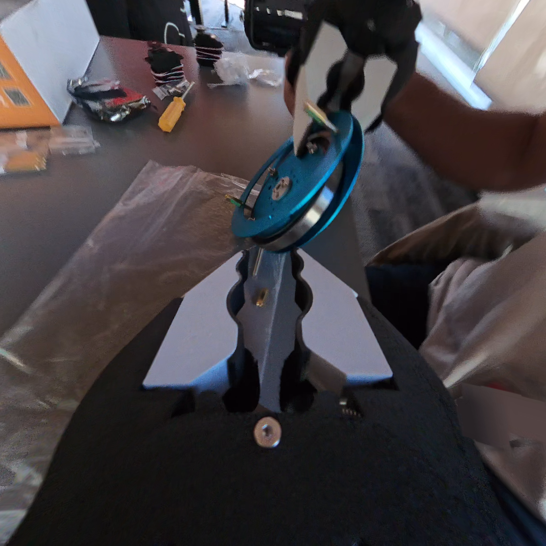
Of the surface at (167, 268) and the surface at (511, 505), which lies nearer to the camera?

the surface at (167, 268)

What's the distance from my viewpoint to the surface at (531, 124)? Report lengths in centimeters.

28.0 centimetres

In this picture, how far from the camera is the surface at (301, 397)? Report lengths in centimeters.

15.5 centimetres

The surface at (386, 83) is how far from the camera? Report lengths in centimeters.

18.1 centimetres

